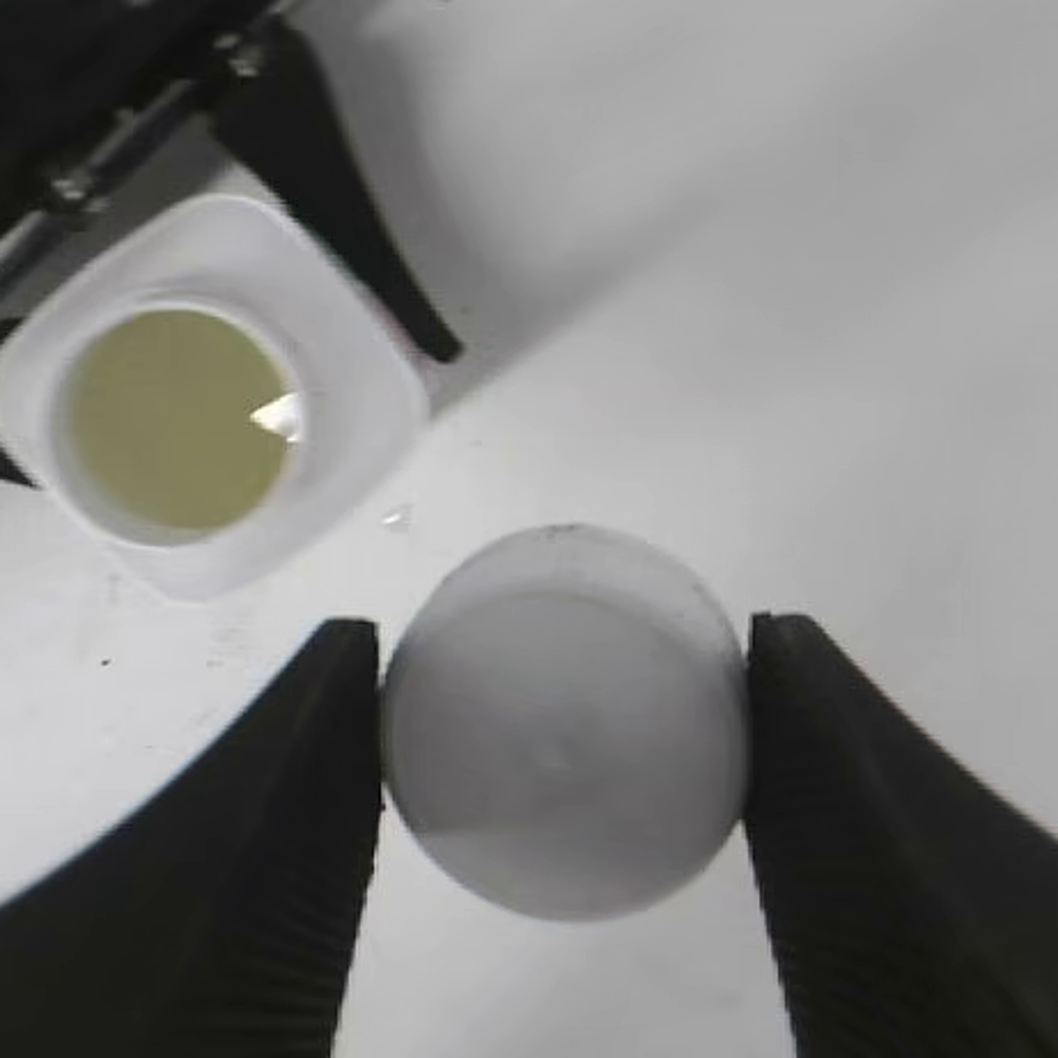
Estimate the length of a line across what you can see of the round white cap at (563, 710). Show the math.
Actual size: about 4.0 cm
Edge pixels: (558, 527), (570, 921)
Size in pixels = sqrt((570 - 558)^2 + (921 - 527)^2) = 394 px
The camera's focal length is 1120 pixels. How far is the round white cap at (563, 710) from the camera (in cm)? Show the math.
Depth = focal length * actual size / size in pixels = 1120 * 4.0 / 394 = 11.4 cm
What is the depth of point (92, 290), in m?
0.18
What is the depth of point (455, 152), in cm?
26.7
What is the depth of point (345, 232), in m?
0.22
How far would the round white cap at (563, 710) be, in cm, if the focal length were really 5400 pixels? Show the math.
Depth = focal length * actual size / size in pixels = 5400 * 4.0 / 394 = 54.8 cm
